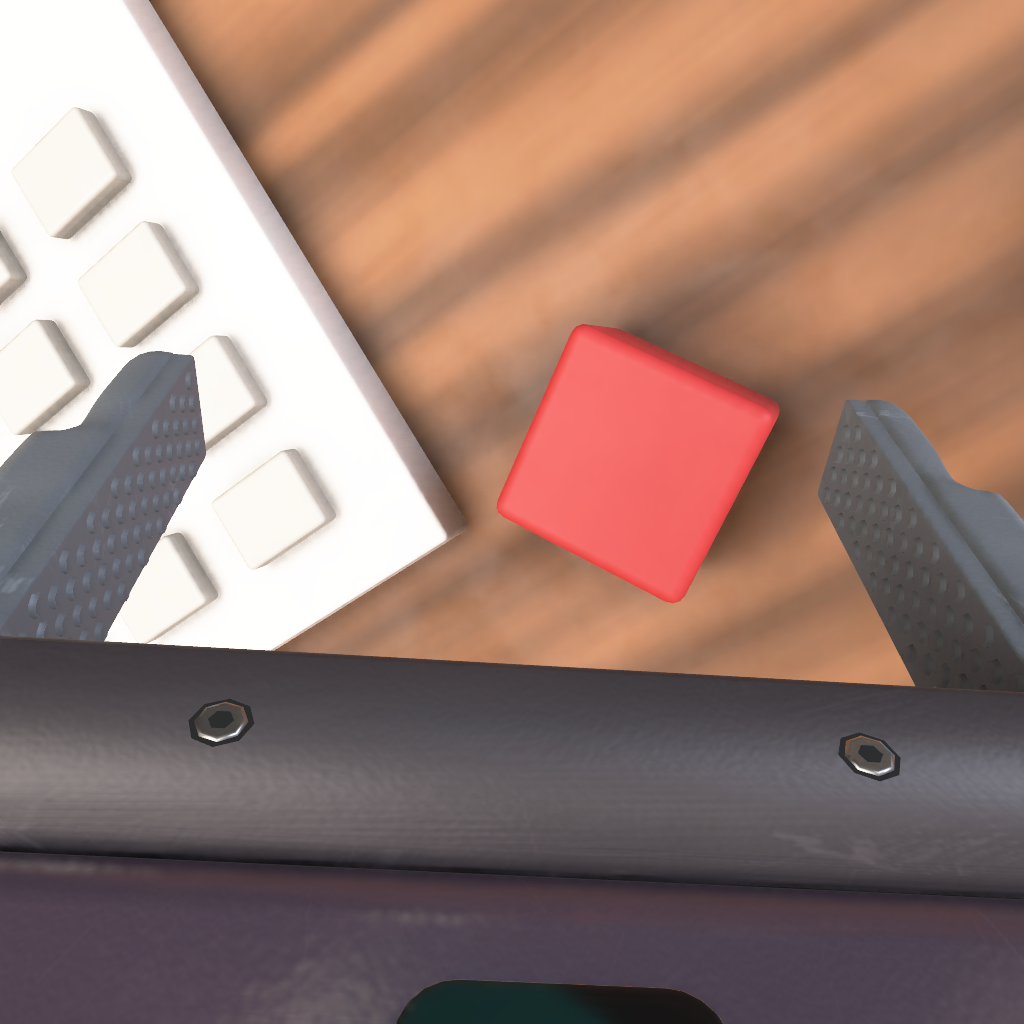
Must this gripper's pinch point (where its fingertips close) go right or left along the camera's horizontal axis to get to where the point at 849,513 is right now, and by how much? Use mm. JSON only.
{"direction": "right", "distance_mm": 55}

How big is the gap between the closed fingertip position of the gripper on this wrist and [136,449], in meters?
0.064

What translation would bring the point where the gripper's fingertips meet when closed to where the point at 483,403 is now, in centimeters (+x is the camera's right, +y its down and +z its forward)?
(-1.1, -2.2, 15.1)

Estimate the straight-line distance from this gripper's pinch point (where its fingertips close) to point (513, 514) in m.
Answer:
0.102

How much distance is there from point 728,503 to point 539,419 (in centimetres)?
5.6

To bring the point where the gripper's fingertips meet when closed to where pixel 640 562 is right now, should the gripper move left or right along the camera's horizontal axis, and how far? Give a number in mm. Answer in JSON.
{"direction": "right", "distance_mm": 34}

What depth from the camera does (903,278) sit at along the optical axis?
0.881ft

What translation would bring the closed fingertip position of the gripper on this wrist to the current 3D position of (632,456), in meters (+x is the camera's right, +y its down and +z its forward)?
(0.031, 0.000, 0.087)

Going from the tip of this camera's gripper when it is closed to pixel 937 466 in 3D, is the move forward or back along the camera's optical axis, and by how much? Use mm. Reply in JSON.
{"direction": "back", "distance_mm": 22}

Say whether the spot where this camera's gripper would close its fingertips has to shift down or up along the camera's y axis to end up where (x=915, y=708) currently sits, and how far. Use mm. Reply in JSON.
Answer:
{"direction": "down", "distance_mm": 32}

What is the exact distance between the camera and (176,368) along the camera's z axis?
5.91 inches

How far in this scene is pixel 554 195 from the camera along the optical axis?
29.5 centimetres

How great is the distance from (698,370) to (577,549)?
0.203ft

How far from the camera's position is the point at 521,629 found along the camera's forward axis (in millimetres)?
323

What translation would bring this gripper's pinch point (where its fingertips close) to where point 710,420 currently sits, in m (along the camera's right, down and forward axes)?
(0.051, -0.009, 0.080)

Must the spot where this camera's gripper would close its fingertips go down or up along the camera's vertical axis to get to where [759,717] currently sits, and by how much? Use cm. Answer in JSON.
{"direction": "down", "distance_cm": 3.2}

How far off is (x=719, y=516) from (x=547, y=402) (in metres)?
0.056

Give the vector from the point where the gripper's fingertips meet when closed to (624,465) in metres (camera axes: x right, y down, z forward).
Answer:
(0.029, 0.002, 0.089)

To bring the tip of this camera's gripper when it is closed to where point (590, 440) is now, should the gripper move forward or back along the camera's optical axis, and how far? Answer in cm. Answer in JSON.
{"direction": "forward", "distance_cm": 9.0}

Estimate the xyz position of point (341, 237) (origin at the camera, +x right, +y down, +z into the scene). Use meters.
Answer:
(-0.059, -0.095, 0.320)
